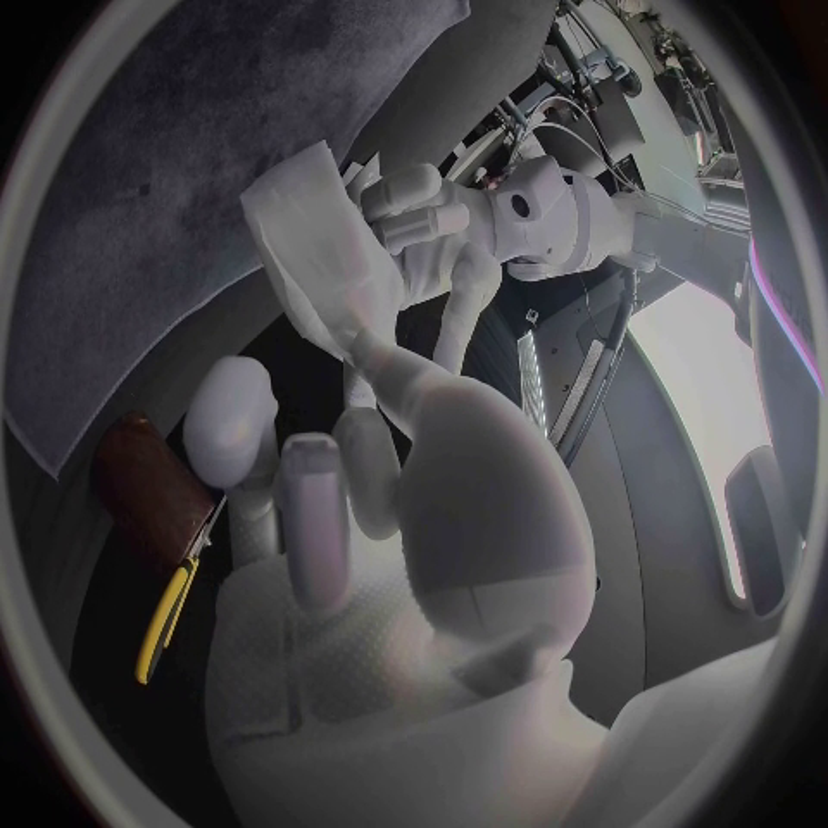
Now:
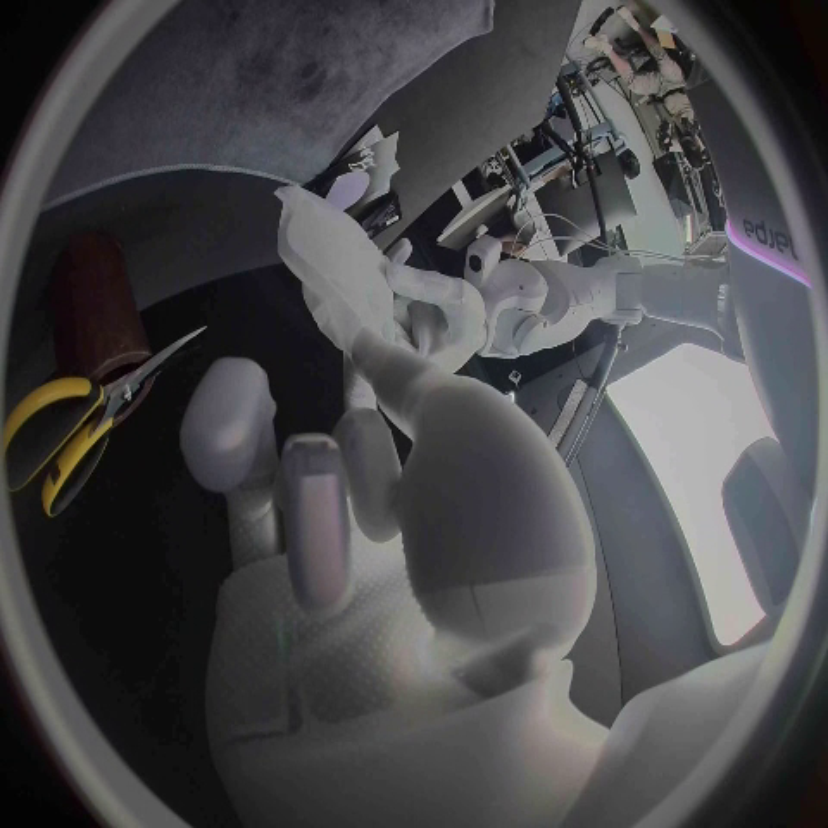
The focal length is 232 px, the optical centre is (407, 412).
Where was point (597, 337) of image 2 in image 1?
[616, 270]
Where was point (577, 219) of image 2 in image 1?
[582, 154]
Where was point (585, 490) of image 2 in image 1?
[610, 431]
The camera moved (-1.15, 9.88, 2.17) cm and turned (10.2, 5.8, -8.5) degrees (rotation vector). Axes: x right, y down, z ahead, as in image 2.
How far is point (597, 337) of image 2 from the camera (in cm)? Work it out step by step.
In image 1: (616, 270)
Lens distortion: too large to triangulate
Depth ≈ 199.6 cm
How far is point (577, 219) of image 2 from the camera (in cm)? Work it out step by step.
In image 1: (582, 154)
Lens distortion: too large to triangulate
Depth ≈ 92.2 cm
